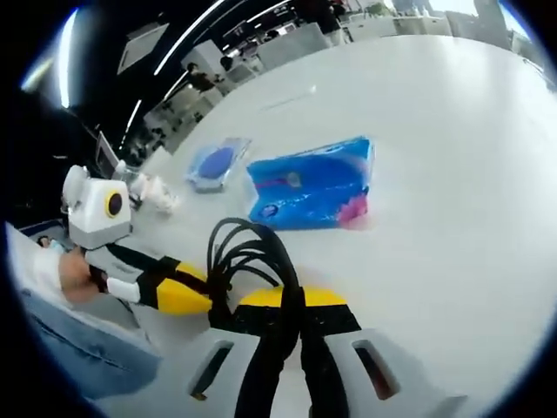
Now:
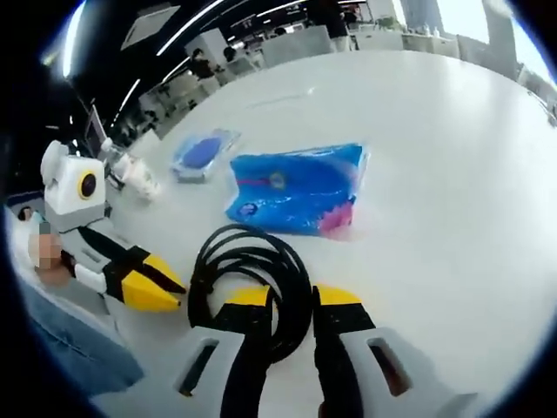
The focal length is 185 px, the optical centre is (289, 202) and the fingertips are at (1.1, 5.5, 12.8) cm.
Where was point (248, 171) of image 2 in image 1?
[265, 174]
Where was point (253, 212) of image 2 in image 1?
[274, 213]
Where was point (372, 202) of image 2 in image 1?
[385, 190]
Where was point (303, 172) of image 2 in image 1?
[316, 170]
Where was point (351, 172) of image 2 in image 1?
[361, 164]
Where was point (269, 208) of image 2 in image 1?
[289, 207]
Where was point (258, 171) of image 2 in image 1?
[275, 173]
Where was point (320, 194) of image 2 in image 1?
[335, 188]
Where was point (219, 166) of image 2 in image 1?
[235, 173]
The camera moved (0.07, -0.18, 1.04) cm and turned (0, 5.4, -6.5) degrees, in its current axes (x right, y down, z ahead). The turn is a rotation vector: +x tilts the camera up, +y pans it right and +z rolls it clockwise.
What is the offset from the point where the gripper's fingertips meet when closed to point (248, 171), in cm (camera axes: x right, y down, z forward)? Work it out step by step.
Same point in image 1: (265, 174)
Lens distortion: small
Corrected for the turn = (265, 174) rotated by (0, -5.4, 6.5) degrees = (250, 170)
Shift in x = 250 - 248 = 2 px, too small to triangulate
Estimated depth ≈ 18.5 cm
Right of the camera ≈ -4.3 cm
Down from the camera ≈ -3.3 cm
From the fingertips = (right, down, depth) - fingertips = (-4.3, -3.3, 18.5) - (1.1, 5.5, 12.8) = (-5.4, -8.8, 5.7) cm
Would the fingertips close on that exact spot? no
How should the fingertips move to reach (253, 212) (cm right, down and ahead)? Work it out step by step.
Same point in image 1: (274, 213)
Lens distortion: small
Corrected for the turn = (274, 213) rotated by (0, -5.4, 6.5) degrees = (255, 210)
Shift in x = 255 - 253 = 2 px, too small to triangulate
Estimated depth ≈ 18.1 cm
Right of the camera = (x - centre x) · depth / focal length = (253 - 289) · 18.1 / 185 = -3.5 cm
Down from the camera = (y - centre y) · depth / focal length = (212 - 202) · 18.1 / 185 = 1.0 cm
From the fingertips = (right, down, depth) - fingertips = (-3.5, 1.0, 18.1) - (1.1, 5.5, 12.8) = (-4.6, -4.5, 5.3) cm
Would the fingertips close on that exact spot? no
